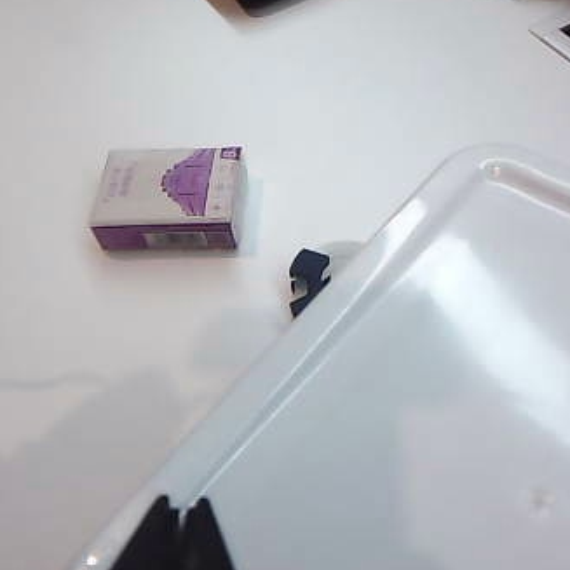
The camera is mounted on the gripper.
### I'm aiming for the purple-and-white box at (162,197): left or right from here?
left

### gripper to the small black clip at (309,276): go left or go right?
right

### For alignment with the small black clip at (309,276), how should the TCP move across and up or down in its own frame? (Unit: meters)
0.028 m right, 0.136 m down

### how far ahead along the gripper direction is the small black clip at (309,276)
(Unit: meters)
0.245 m

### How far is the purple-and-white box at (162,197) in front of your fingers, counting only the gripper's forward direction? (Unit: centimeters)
28.9 cm

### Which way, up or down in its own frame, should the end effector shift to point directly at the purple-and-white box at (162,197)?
down

